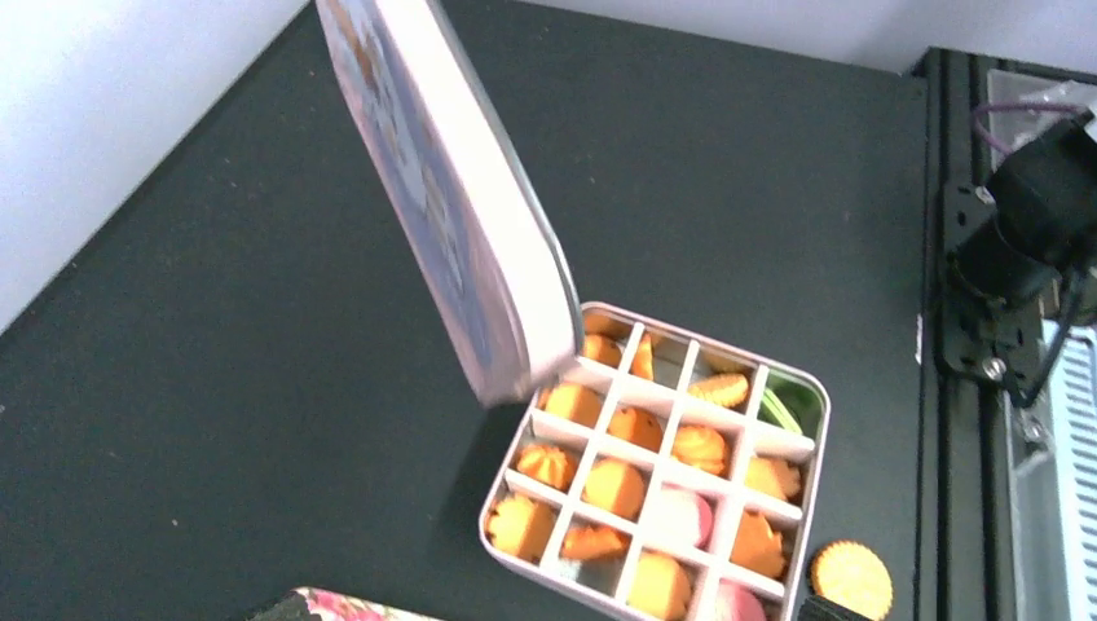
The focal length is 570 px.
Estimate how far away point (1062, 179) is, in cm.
35.8
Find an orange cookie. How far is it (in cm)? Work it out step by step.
Location: (703, 452)
Edges: (675, 437), (728, 457)
Apparent span = √((728 - 675)² + (457 - 437)²) = 57 px
Physical span ≈ 3.7 cm
Depth = focal length · physical span / apparent span = 570 · 3.7 / 57 = 37.0 cm
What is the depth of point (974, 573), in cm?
36.5
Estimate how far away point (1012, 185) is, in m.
0.382
